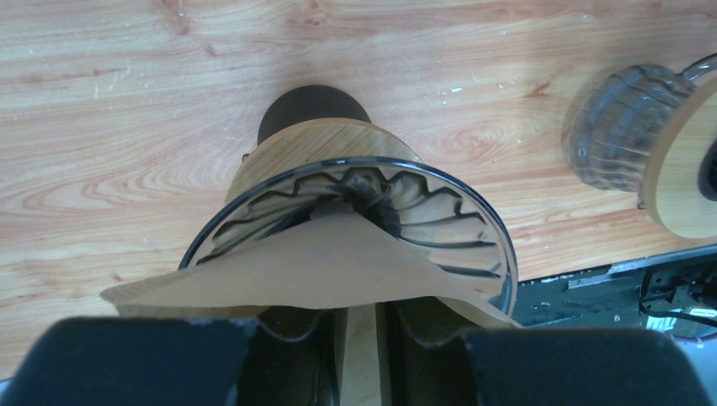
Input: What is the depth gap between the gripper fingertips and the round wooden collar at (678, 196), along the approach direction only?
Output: Something like 7.8 centimeters.
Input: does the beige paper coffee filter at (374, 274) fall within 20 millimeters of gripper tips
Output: no
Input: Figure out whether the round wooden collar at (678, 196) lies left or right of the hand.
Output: Right for the round wooden collar at (678, 196).
